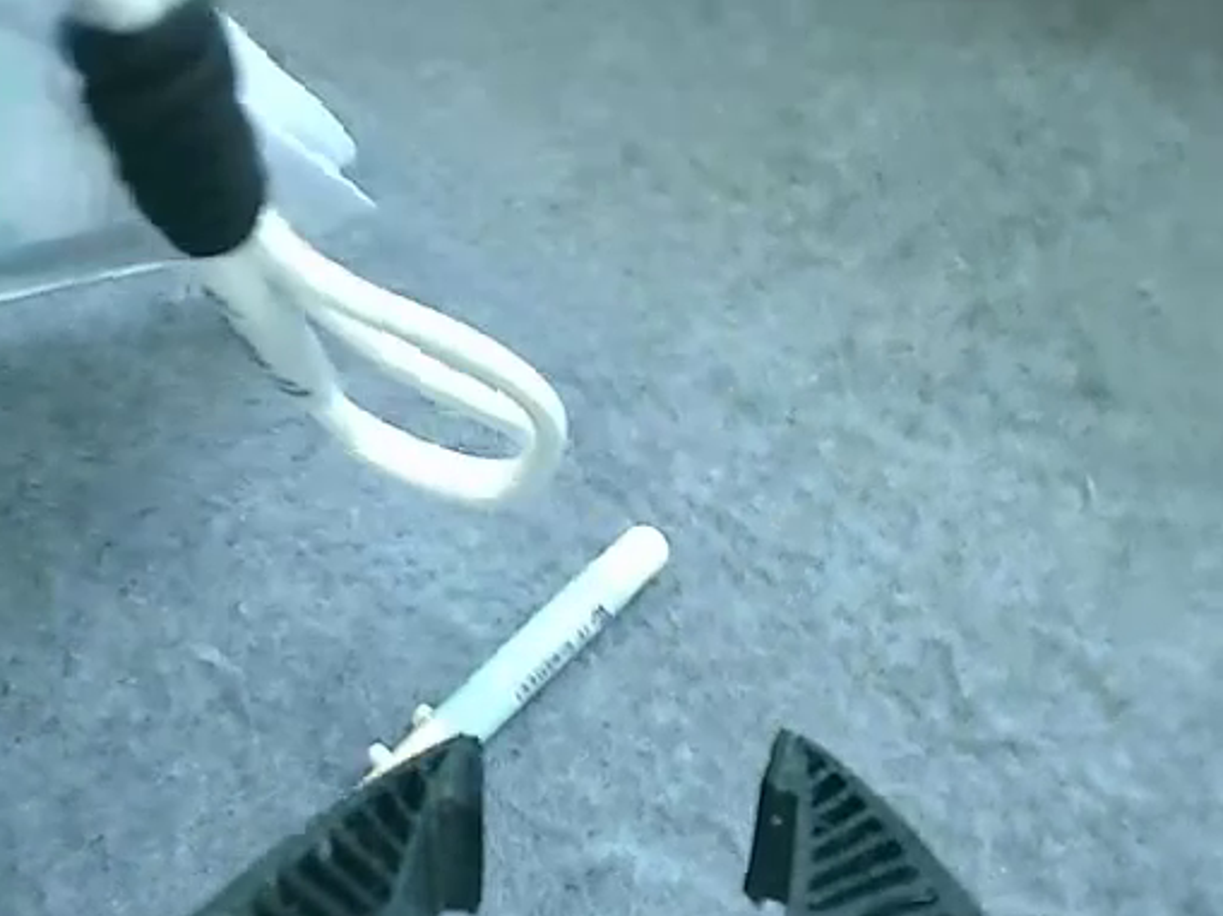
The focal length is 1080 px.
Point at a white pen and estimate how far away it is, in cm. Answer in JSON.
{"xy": [525, 664], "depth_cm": 22.5}
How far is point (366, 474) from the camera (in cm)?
26.7
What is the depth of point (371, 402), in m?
0.278
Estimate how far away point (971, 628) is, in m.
0.223
